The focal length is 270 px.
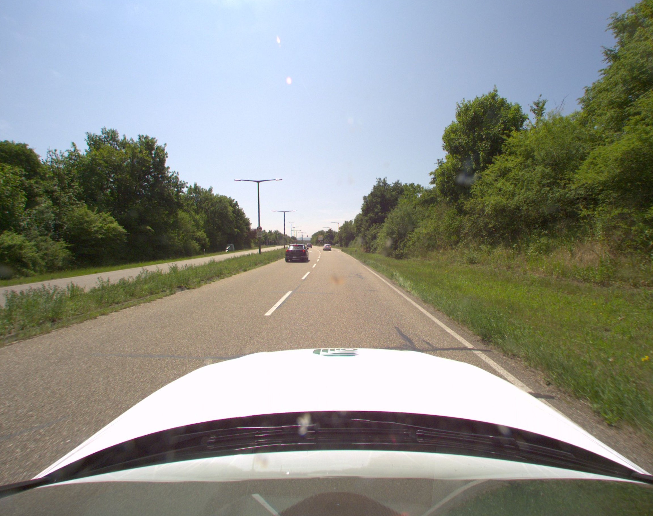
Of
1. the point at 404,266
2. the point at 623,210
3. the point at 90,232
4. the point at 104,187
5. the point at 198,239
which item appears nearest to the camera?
the point at 623,210

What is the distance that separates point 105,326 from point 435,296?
7.13 metres

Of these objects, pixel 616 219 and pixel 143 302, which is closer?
pixel 143 302

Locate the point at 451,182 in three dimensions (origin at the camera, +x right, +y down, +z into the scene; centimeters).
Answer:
(937, -556, 2016)

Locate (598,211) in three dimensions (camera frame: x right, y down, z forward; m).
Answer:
(10.54, -1.79, 10.37)

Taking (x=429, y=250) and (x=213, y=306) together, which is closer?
(x=213, y=306)

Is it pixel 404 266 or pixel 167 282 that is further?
pixel 404 266

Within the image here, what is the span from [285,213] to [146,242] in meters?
35.2

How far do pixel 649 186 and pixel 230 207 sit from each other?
64.6 m

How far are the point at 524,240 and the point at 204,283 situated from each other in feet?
50.0

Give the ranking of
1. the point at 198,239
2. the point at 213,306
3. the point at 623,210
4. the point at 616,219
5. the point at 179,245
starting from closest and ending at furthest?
1. the point at 213,306
2. the point at 623,210
3. the point at 616,219
4. the point at 179,245
5. the point at 198,239

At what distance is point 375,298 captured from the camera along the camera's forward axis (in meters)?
7.86

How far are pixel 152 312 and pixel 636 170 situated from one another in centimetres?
1557

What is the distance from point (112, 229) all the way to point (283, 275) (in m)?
19.2

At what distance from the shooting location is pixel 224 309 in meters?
6.68

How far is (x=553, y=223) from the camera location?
13.7m

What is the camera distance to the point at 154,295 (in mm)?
8077

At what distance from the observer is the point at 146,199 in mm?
31062

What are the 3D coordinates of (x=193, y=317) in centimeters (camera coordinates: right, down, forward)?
(-282, 124, 595)

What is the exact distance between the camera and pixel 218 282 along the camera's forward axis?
1137cm

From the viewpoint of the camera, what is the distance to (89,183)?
2684 cm

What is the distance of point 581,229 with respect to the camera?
38.9 ft

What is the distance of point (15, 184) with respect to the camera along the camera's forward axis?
737 inches
